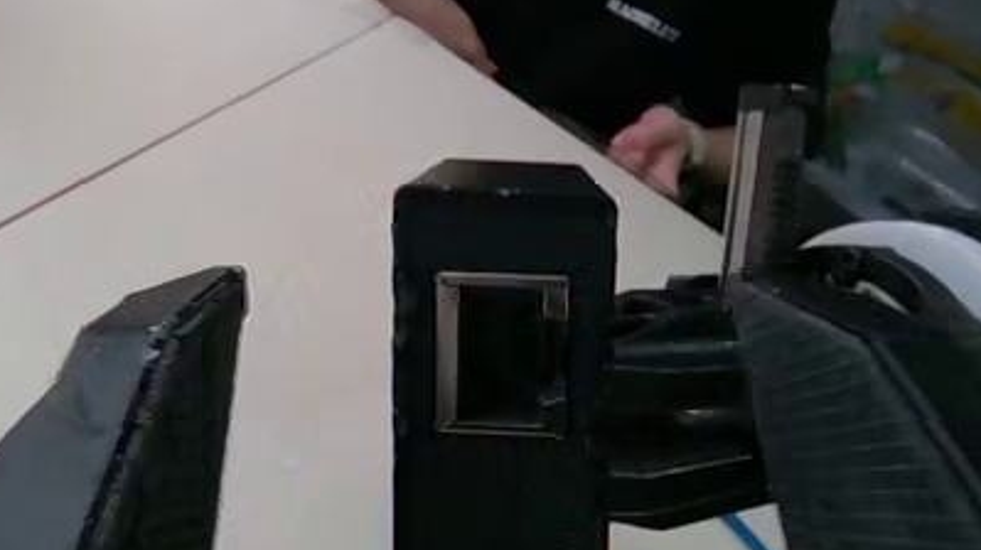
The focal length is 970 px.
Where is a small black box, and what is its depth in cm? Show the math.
Location: (505, 246)
Edges: (394, 481), (603, 481)
Span in pixels = 603 − 394 = 209 px
True span ≈ 2.2 cm
Distance = focal length × true span ÷ span in pixels = 970 × 2.2 ÷ 209 = 10.2 cm
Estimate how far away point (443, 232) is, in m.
0.100
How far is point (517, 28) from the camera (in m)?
0.883
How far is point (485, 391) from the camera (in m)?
0.105
